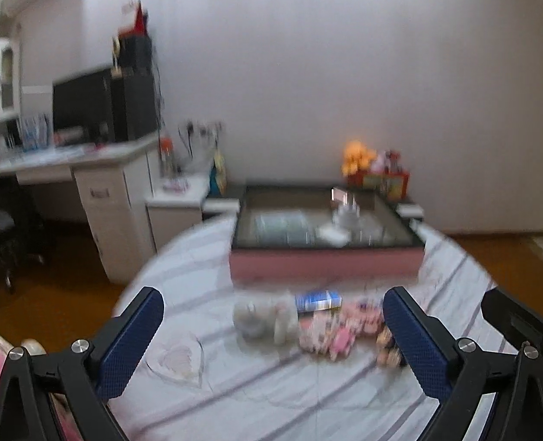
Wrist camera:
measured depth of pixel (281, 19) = 44 in
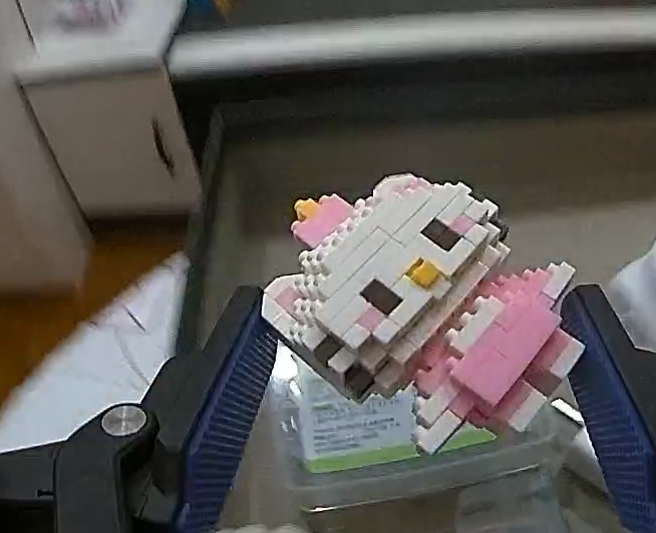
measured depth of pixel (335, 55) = 36 in
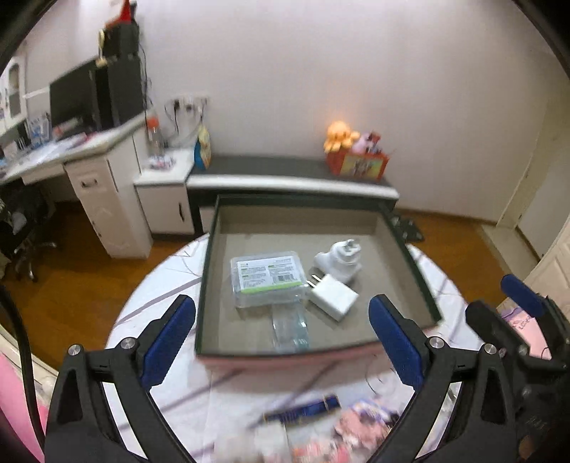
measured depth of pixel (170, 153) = 44 in
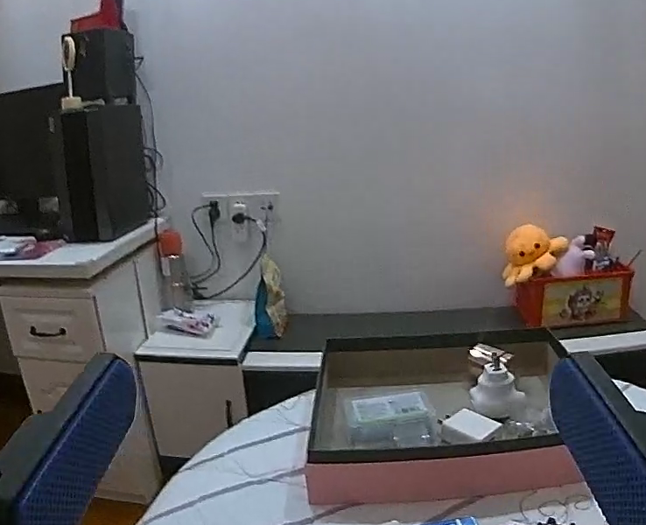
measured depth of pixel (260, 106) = 60 in
